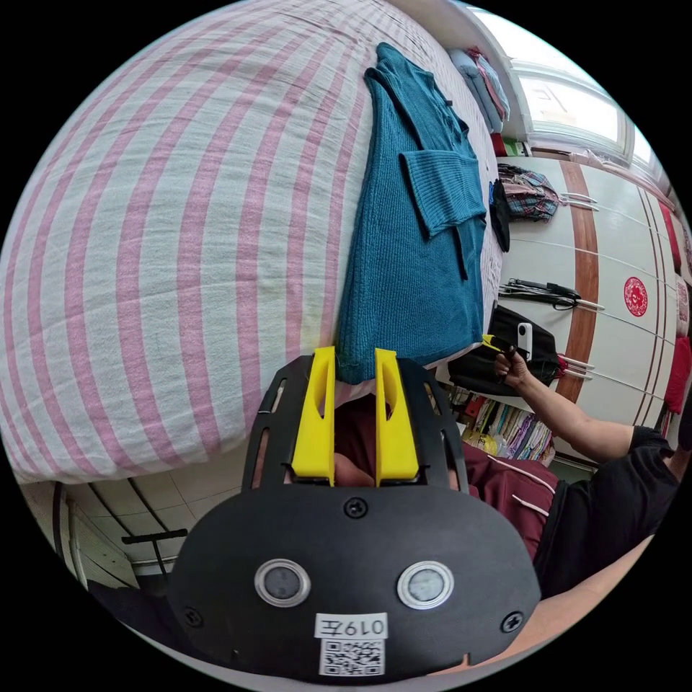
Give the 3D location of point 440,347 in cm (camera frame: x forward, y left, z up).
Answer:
(35.5, -17.0, 0.6)

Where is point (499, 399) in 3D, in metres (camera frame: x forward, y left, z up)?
(1.583, -1.424, -0.471)

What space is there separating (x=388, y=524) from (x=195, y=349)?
5.02 inches

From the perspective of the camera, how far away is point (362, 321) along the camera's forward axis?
0.193 metres

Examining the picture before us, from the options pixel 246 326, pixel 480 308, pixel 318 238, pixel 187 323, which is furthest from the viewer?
pixel 480 308

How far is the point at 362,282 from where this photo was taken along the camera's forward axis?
0.577ft

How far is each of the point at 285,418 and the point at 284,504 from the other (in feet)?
0.120

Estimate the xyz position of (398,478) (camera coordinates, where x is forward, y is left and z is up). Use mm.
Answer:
(60, -17, -44)

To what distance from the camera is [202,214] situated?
8.5 cm

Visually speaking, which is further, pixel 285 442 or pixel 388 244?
pixel 388 244

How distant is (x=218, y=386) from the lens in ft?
0.380

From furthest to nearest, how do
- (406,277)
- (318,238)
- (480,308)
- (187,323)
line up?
(480,308), (406,277), (318,238), (187,323)

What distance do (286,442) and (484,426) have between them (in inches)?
93.86

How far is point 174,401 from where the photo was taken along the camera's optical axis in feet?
0.309

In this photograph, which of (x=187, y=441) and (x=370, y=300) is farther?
(x=370, y=300)

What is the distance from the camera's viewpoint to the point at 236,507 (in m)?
0.043

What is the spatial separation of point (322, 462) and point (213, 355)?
0.314ft

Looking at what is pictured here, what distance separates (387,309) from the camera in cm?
23.1

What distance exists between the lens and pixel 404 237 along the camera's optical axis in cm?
22.5

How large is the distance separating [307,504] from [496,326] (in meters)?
1.820

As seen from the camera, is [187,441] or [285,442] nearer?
[285,442]

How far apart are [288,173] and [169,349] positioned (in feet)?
0.491

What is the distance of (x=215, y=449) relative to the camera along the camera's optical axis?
13.1 cm
